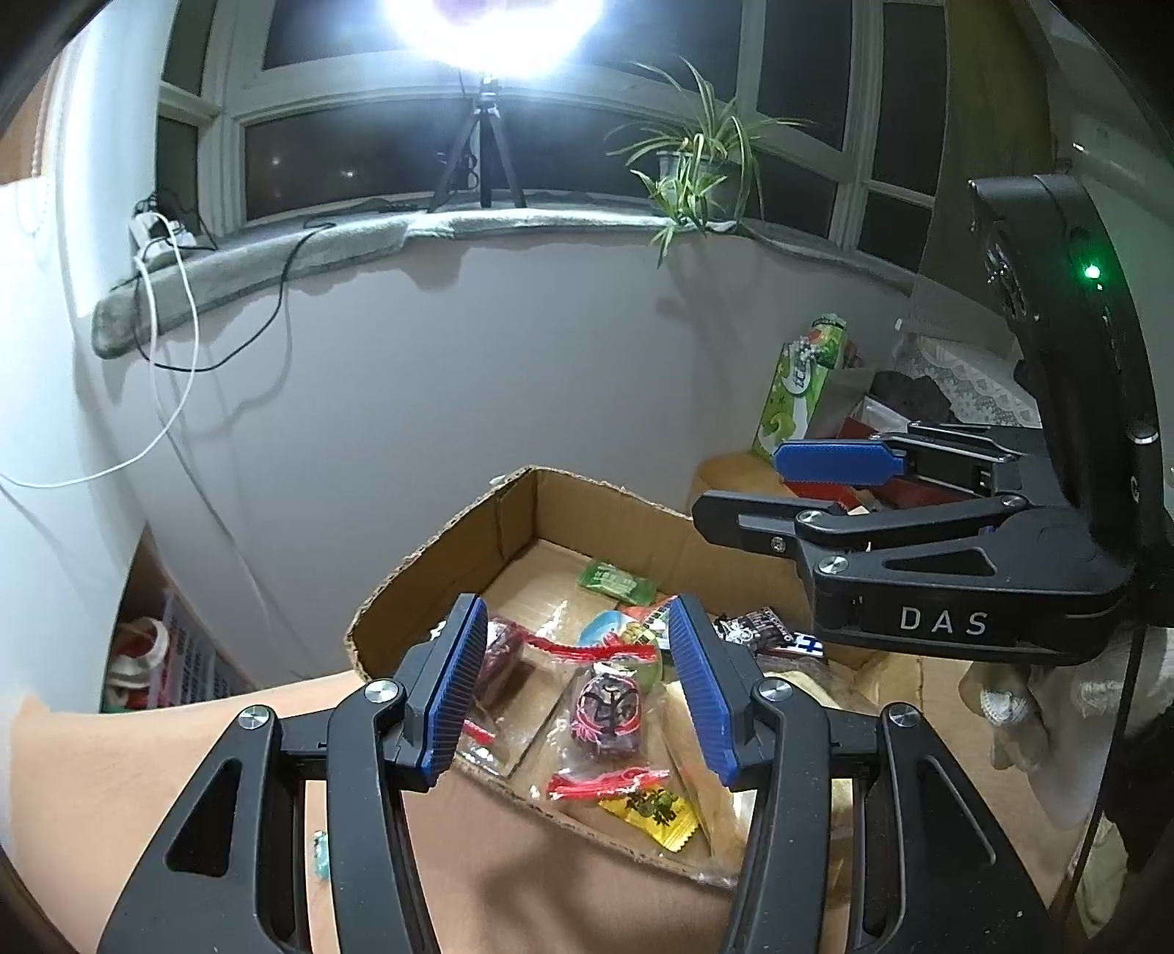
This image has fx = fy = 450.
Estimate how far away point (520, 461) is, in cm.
67.2
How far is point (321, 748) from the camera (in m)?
0.062
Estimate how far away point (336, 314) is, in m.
0.438
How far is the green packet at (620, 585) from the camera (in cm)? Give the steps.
Real size ≈ 5.0 cm
Endpoints: (583, 570), (656, 599)
Size in the image = √((656 - 583)² + (599 - 570)²) = 79 px
Depth = focal length · real size / size in the image = 450 · 5.0 / 79 = 28.5 cm
